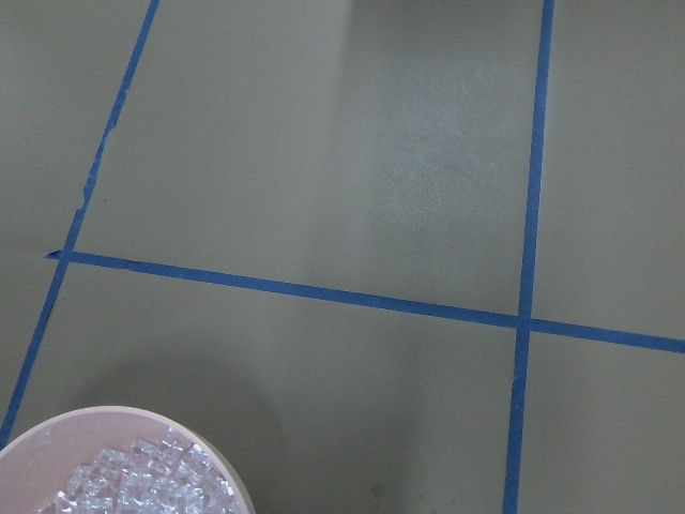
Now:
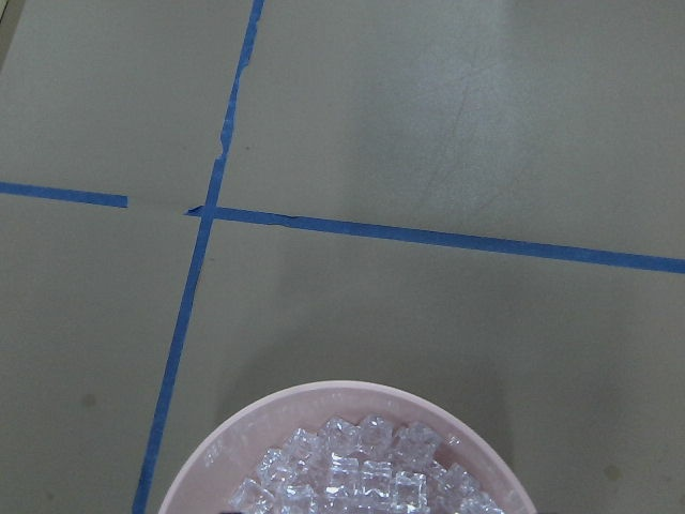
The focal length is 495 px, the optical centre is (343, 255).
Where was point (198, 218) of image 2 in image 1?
[56, 261]
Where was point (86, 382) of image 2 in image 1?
out of view
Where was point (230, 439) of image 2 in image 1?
[27, 454]
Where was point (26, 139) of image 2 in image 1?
out of view
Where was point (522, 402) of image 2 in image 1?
[311, 428]
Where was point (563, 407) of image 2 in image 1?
[344, 433]
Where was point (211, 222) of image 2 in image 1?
[67, 264]
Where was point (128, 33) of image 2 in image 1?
[17, 95]
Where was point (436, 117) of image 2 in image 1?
[266, 179]
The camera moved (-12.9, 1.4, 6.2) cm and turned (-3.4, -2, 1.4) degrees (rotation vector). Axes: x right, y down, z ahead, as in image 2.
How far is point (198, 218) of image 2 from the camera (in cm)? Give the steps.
Same point in image 1: (56, 261)
Lens distortion: small
With the camera's turn undone = (56, 261) rotated by (3.4, 2, -1.4) degrees = (78, 238)
Shift in x = 78 - 198 = -120 px
Pixels from centre = 78 - 343 = -265 px
Depth = (focal length × move right - pixels from centre × move ahead) / shift = (495 × (-12.9) - (-265) × 6.2) / (-120) = (-6385.5 - (-1643)) / (-120) = -4742.5 / (-120) = 39.5 cm
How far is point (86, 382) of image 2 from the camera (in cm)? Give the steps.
Same point in image 1: out of view, so can't triangulate
Estimated depth ≈ 37.8 cm
